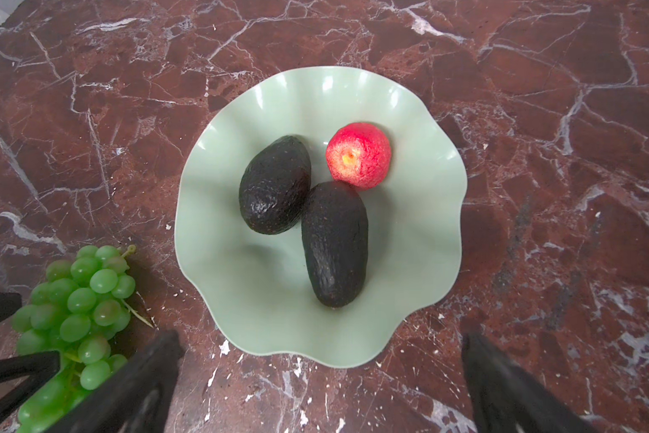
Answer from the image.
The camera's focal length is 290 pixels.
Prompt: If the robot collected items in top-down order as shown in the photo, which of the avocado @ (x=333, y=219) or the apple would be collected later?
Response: The avocado.

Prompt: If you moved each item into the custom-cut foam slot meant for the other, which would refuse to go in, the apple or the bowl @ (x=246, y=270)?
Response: The bowl.

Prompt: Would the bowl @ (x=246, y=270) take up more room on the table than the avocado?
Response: Yes.

